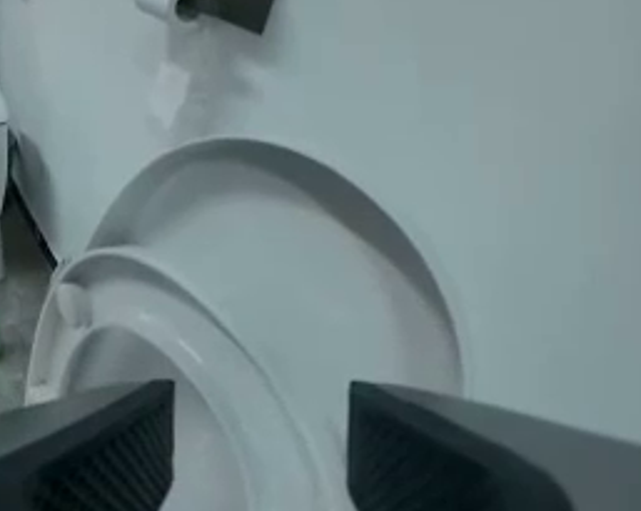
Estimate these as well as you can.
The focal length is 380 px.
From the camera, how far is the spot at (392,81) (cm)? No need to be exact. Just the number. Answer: 35
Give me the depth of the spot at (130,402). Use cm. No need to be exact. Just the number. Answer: 8
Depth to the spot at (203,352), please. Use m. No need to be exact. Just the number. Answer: 0.22
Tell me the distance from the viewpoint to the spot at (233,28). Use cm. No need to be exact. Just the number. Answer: 44
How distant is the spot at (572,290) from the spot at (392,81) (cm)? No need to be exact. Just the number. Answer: 26
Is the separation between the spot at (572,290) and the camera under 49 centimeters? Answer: yes
